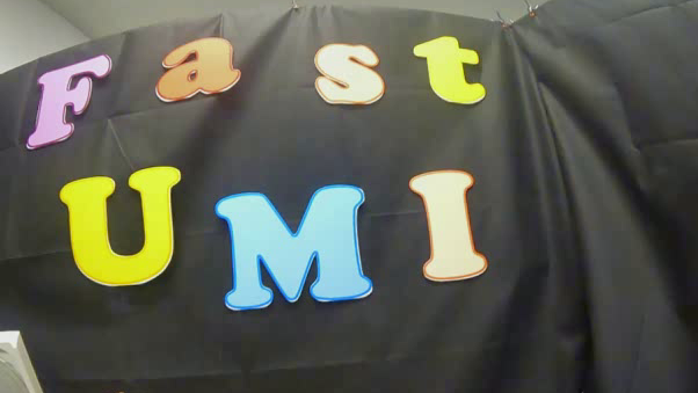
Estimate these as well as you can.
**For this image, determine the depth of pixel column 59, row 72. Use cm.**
86.2

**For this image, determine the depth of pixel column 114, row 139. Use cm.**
84.7

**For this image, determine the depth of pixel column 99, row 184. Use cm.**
80.3

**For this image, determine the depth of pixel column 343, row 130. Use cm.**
95.7

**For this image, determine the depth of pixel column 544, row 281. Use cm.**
89.3

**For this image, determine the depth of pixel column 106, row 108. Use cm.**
86.6

